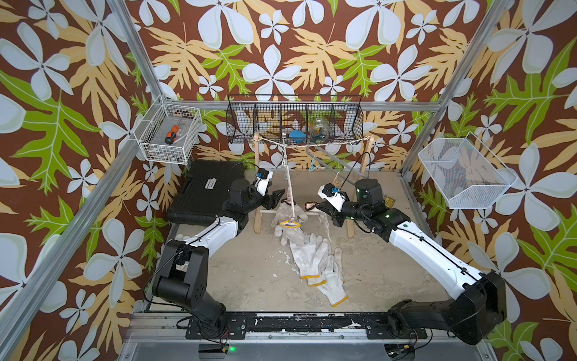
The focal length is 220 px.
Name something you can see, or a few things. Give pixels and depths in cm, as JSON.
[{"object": "white wire basket", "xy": [169, 132], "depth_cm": 81.5}, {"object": "orange black screwdriver", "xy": [171, 136], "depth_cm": 81.2}, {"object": "clear glass jar", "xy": [320, 132], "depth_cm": 99.5}, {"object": "black plastic tool case", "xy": [197, 200], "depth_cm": 101.0}, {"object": "blue object in basket", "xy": [296, 136], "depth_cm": 95.9}, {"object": "black wire basket", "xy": [282, 118], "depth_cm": 99.3}]
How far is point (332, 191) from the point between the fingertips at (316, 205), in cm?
13.7
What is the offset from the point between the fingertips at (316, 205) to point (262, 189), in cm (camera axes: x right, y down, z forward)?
-18.7, -5.9, 0.7
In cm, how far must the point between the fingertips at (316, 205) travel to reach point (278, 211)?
20.1
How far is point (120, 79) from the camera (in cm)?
72.3
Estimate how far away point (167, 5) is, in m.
0.706
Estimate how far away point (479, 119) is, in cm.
77.4
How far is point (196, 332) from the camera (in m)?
0.744
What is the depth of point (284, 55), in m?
0.814
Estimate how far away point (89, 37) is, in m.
0.612
